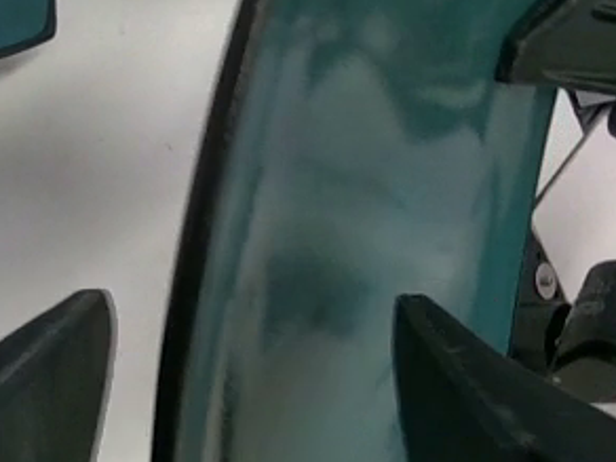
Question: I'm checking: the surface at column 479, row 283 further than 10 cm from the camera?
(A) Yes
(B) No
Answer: A

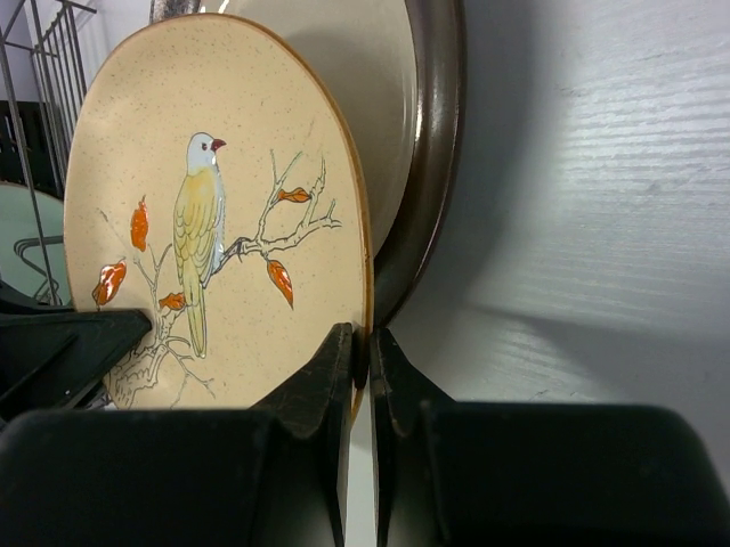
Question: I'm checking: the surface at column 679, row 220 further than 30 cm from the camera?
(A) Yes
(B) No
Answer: B

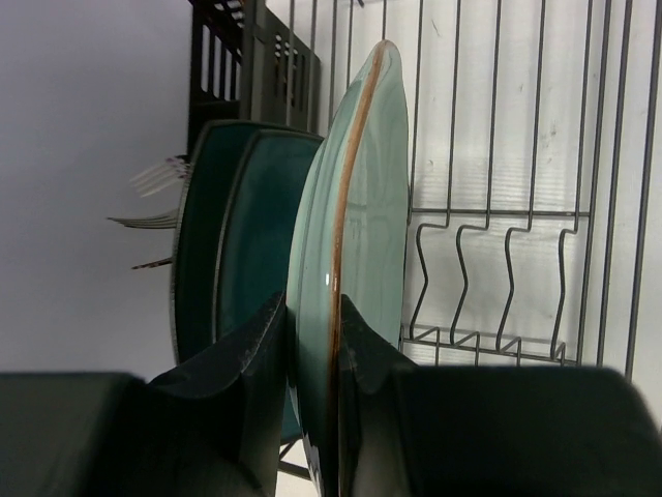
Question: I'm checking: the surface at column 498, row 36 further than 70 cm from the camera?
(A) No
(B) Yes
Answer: A

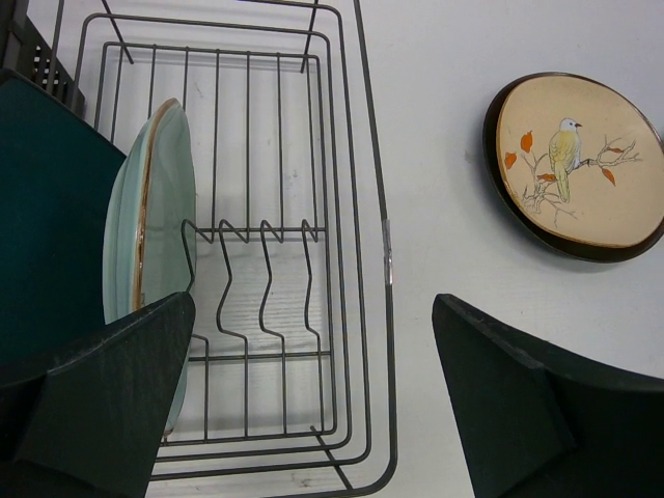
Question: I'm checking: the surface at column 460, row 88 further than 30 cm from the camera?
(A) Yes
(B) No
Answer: A

